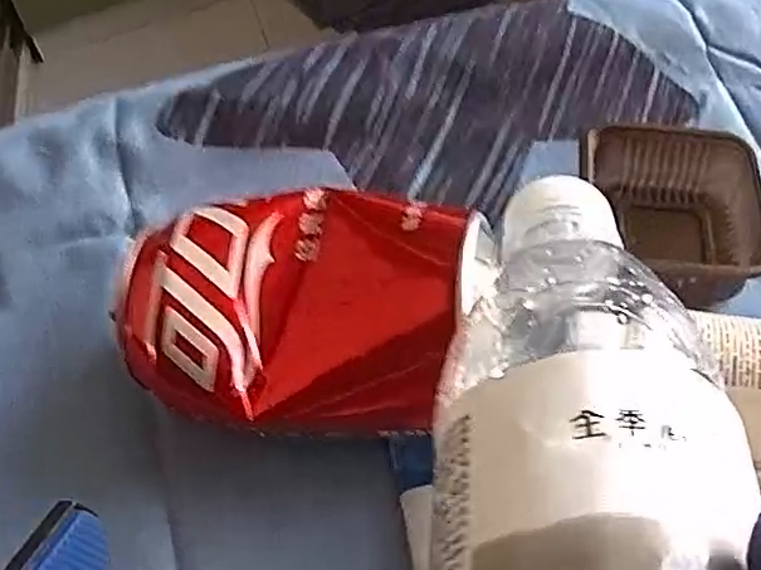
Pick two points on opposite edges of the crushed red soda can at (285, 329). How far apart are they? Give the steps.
Actual size ≈ 7.4 cm
Opposite edges: (266, 431), (313, 188)
Size in the image = sqrt((313 - 266)^2 + (431 - 188)^2) = 248 px
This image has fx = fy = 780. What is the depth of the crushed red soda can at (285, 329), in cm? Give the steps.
Depth = focal length * actual size / size in the image = 780 * 7.4 / 248 = 23.3 cm
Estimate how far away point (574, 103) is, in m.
0.315
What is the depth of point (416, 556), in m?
0.216
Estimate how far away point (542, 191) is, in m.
0.210
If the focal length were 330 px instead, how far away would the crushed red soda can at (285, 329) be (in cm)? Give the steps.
Depth = focal length * actual size / size in the image = 330 * 7.4 / 248 = 9.8 cm
